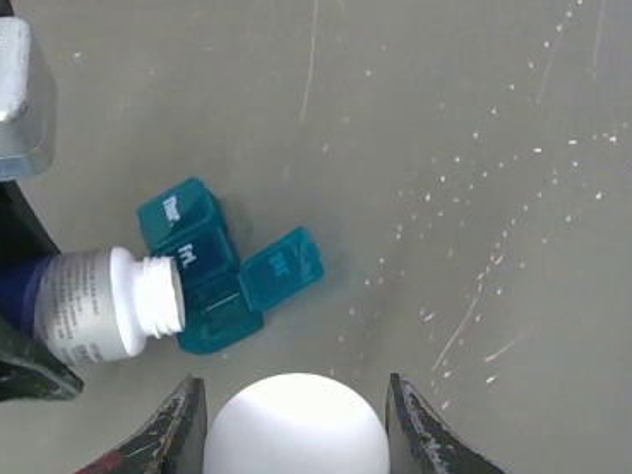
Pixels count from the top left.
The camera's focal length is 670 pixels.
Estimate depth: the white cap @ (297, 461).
Approximately 12.8 centimeters.
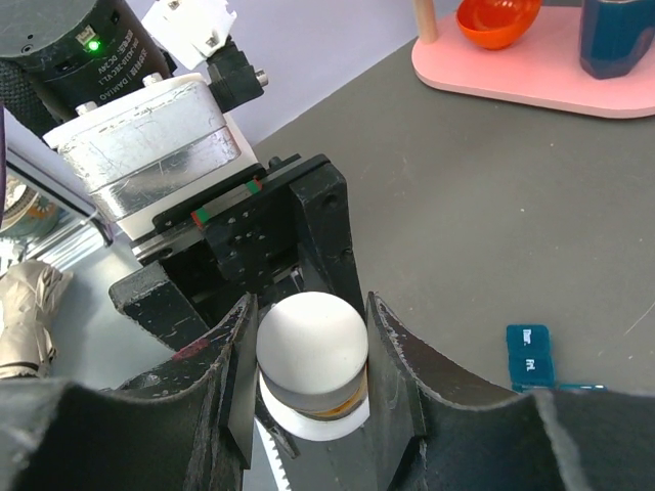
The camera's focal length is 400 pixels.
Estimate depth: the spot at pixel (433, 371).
Approximately 8.1 centimeters.
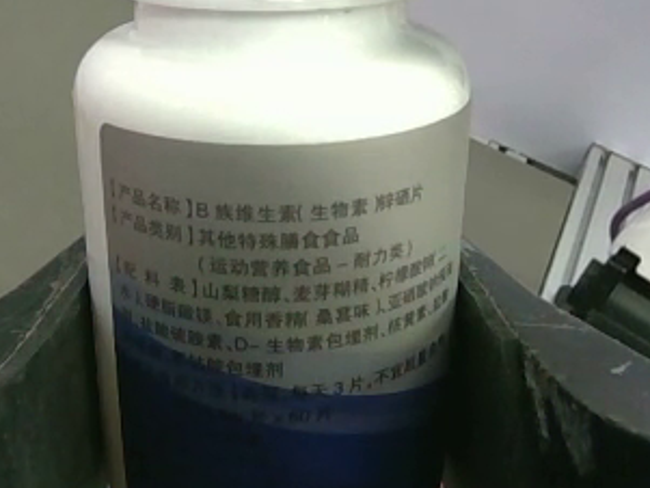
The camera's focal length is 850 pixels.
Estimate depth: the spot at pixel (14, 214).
Approximately 62.0 centimeters.
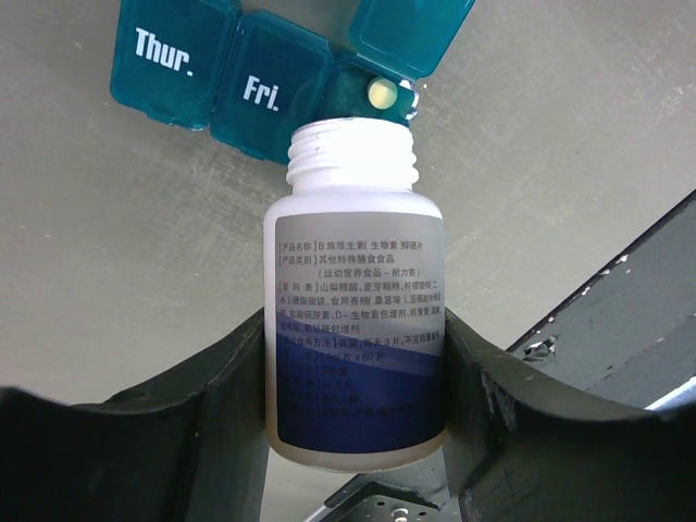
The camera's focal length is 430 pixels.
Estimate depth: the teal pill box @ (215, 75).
Approximately 12.2 centimeters.
